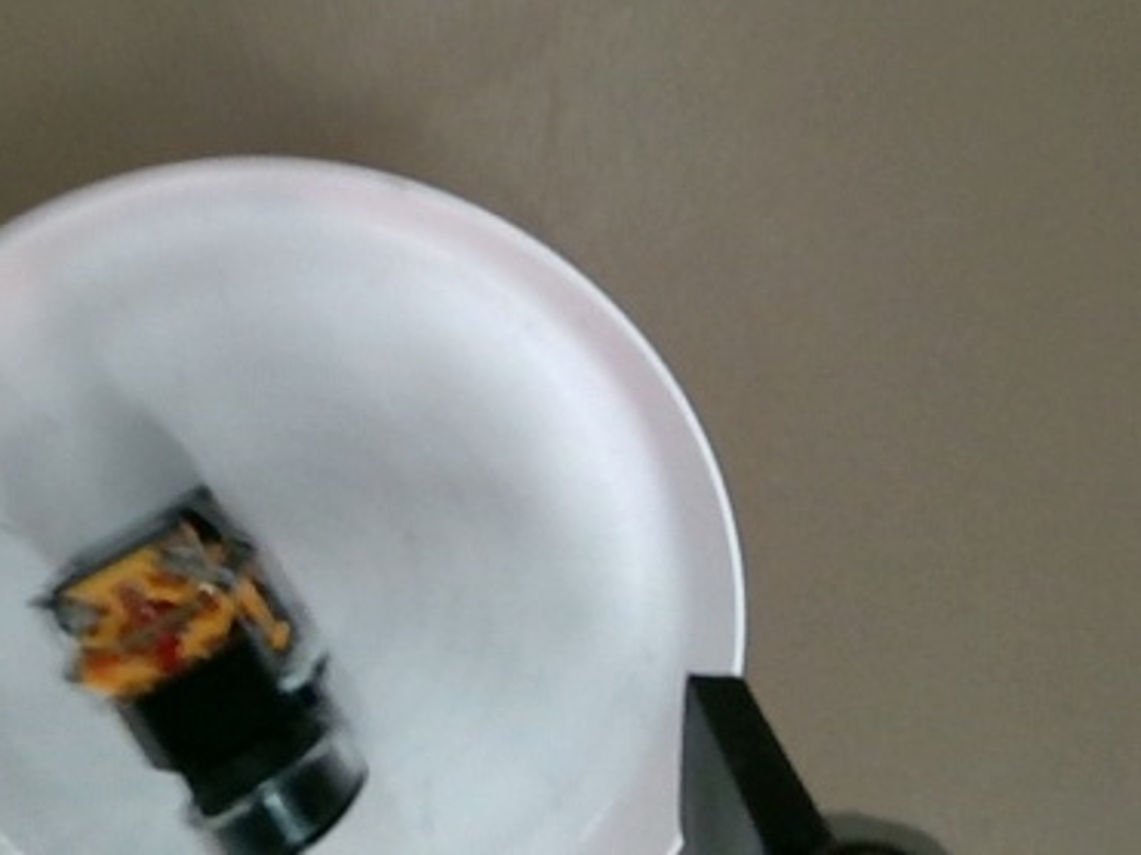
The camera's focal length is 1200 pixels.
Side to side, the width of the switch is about 0.037 metres.
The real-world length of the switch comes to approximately 0.065 metres.
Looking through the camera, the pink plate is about 0.229 metres away.
